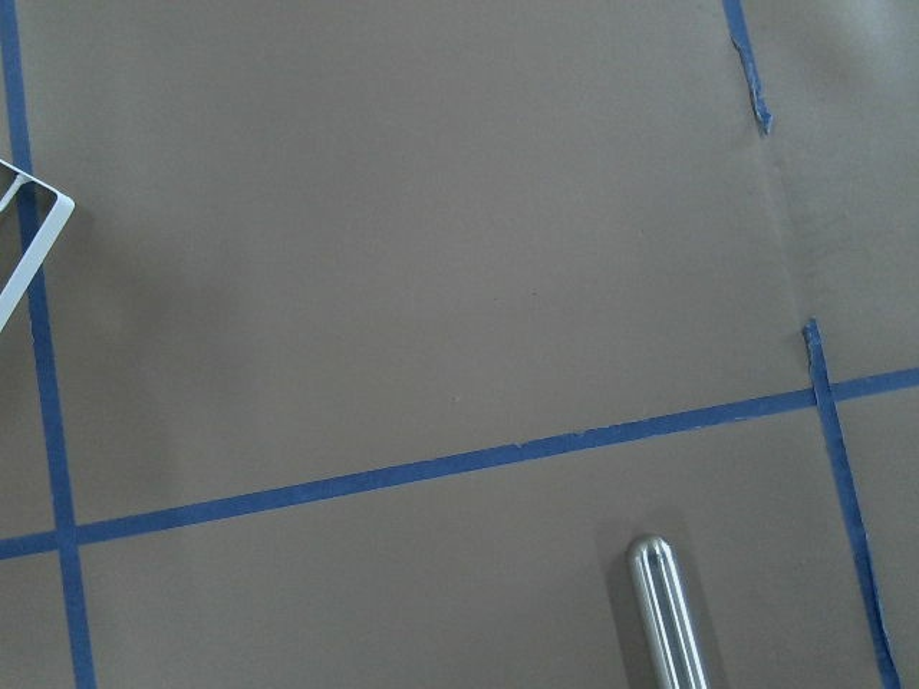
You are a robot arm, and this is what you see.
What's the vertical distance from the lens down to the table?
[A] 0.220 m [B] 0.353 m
[B] 0.353 m
